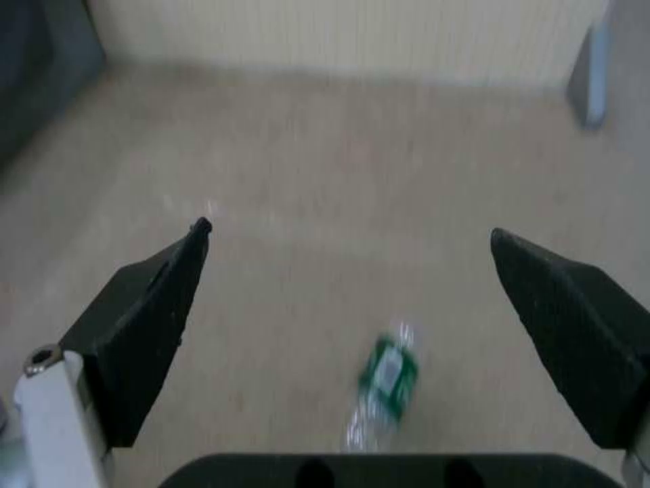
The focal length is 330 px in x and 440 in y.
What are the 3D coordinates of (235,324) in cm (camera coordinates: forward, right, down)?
(45.5, -12.6, 7.9)

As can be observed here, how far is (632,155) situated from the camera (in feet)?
2.000

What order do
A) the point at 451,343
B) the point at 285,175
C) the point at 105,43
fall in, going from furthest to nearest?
the point at 105,43, the point at 285,175, the point at 451,343

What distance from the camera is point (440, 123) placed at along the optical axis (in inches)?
26.99

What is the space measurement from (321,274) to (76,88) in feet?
2.557

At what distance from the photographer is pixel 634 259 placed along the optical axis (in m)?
0.485

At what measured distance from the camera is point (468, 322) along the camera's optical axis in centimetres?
44.2

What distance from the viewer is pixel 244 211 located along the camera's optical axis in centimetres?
57.1

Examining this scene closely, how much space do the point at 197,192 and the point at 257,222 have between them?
0.445 ft

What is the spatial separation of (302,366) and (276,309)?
0.076 m

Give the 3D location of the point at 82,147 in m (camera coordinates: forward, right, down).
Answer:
(0.693, -0.516, -0.158)

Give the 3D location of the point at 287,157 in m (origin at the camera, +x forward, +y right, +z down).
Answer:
(0.646, -0.078, -0.130)

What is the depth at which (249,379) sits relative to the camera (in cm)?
41.2

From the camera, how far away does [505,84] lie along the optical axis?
2.504ft

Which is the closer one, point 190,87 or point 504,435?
point 504,435

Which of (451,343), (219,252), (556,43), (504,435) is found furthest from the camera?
(556,43)

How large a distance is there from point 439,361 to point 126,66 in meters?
0.944

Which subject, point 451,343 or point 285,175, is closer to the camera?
point 451,343

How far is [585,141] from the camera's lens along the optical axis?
63.8cm

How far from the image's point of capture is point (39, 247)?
0.549m

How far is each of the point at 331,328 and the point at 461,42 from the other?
601 millimetres

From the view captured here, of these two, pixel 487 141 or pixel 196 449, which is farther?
pixel 487 141

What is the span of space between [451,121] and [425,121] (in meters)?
0.054
